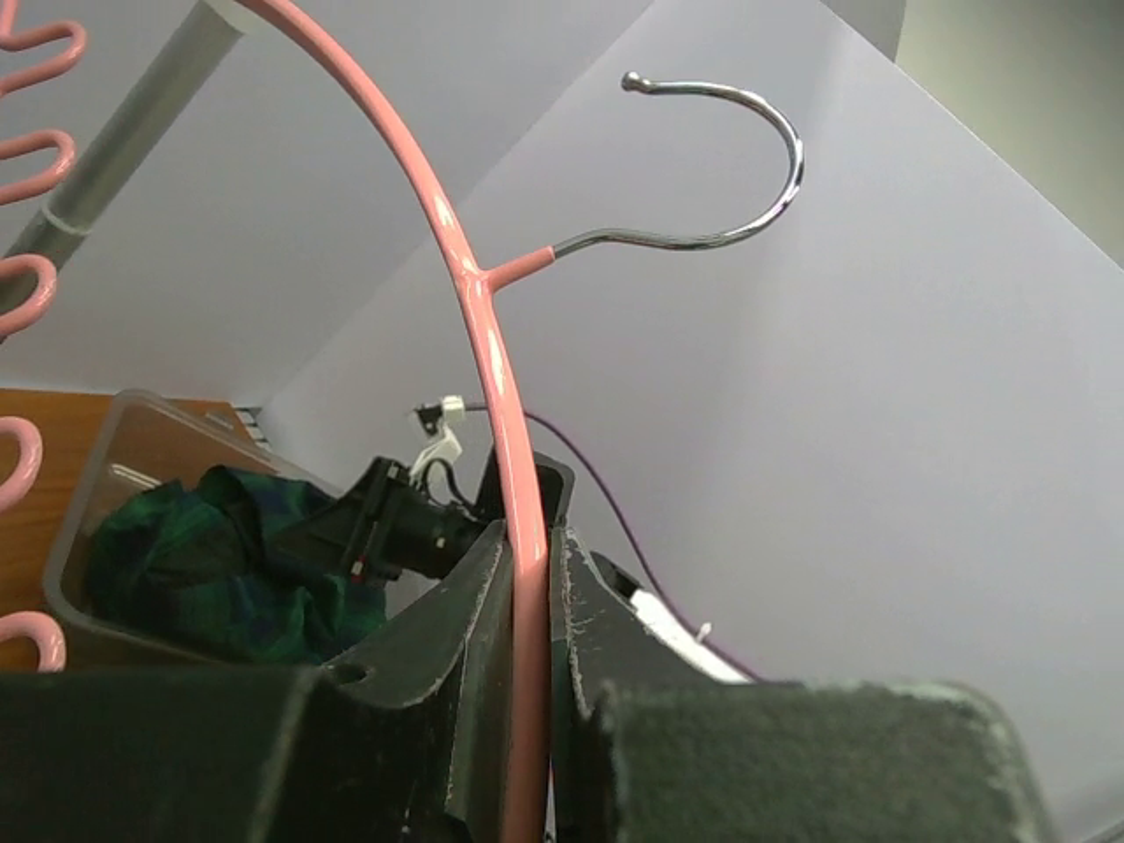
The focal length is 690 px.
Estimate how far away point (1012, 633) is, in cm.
69.6
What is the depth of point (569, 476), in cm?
53.6
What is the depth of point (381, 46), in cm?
67.2
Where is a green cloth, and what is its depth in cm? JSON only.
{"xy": [185, 569], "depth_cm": 60.6}
